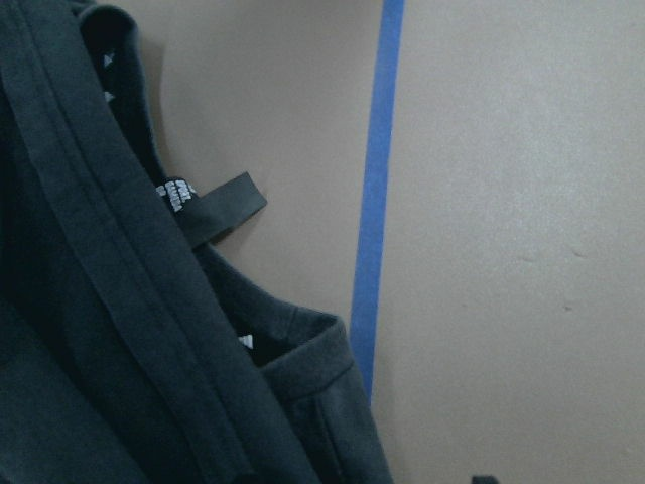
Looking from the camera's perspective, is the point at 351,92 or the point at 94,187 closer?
the point at 94,187

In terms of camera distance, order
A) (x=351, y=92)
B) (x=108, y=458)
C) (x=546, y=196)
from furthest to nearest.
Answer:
(x=351, y=92) > (x=546, y=196) > (x=108, y=458)

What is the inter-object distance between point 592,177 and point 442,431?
0.116m

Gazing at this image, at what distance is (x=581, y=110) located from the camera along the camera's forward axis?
19.7 centimetres

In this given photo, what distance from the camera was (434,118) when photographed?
20.2 cm

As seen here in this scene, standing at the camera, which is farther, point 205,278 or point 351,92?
point 351,92

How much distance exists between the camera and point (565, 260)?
0.179 metres

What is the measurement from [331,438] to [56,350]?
110mm

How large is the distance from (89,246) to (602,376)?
7.55 inches

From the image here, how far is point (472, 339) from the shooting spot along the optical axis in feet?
0.569

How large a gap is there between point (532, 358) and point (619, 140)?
0.098 m

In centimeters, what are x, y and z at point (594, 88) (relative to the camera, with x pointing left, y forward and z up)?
(-11.6, 19.9, 6.5)

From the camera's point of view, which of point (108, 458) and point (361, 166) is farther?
point (361, 166)

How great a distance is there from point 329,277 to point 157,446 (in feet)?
0.283

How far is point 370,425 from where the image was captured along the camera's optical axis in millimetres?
160

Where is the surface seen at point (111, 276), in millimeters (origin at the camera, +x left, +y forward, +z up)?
(77, 169, -13)

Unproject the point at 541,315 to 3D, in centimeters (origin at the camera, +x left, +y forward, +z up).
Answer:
(-8.1, 17.4, -2.8)

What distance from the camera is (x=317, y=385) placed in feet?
0.521

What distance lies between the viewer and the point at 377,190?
195mm

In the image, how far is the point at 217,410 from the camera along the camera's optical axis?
154 millimetres

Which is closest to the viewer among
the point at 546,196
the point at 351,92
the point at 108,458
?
the point at 108,458

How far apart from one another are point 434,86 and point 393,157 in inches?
1.56

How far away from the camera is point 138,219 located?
0.174 metres
